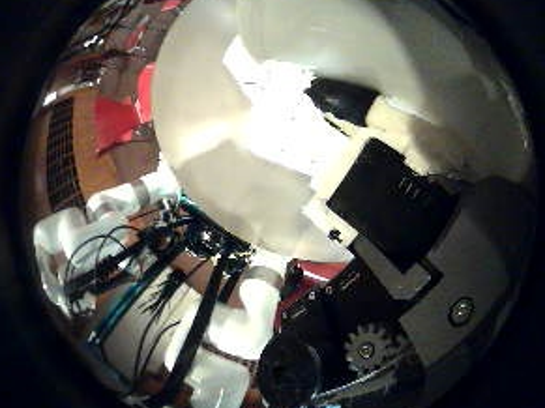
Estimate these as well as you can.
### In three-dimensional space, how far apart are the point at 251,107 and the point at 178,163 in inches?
The 3D distance between the point at 251,107 and the point at 178,163 comes to 10.0 inches.

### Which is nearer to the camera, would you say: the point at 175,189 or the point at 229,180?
Comparing the point at 175,189 with the point at 229,180, the nearer to the camera is the point at 229,180.

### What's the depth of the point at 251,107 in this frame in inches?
Measured from the camera, the point at 251,107 is 9.2 inches away.

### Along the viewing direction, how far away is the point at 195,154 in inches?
The range from the camera to the point at 195,154 is 12.3 inches.

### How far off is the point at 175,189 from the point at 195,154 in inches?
The distance separating the point at 195,154 and the point at 175,189 is roughly 9.5 inches.

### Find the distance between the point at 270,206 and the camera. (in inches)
Seen from the camera, the point at 270,206 lies at a depth of 12.5 inches.

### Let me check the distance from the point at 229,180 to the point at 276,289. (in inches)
The estimated distance from the point at 276,289 to the point at 229,180 is 10.8 inches.

